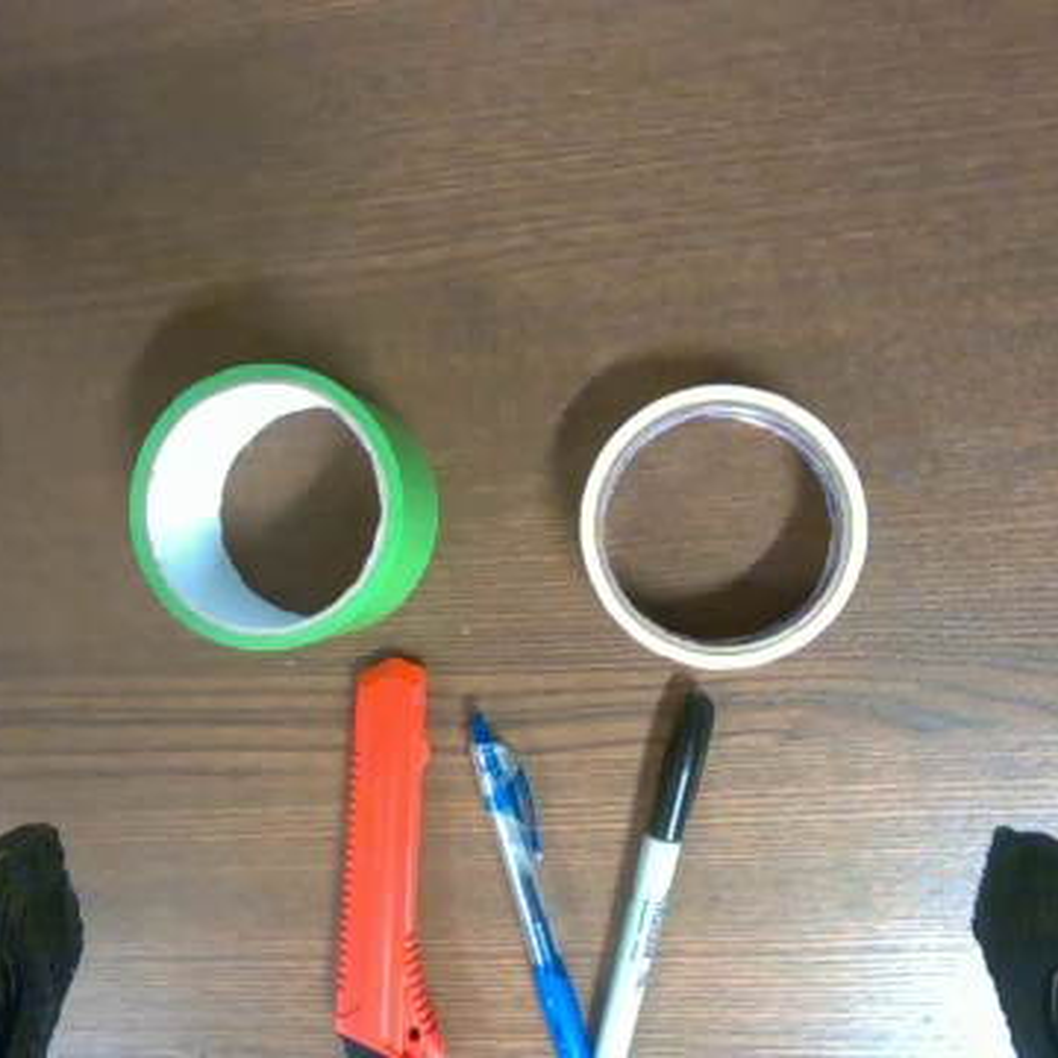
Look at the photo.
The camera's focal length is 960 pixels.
The green tape is roughly 9.7 cm across.
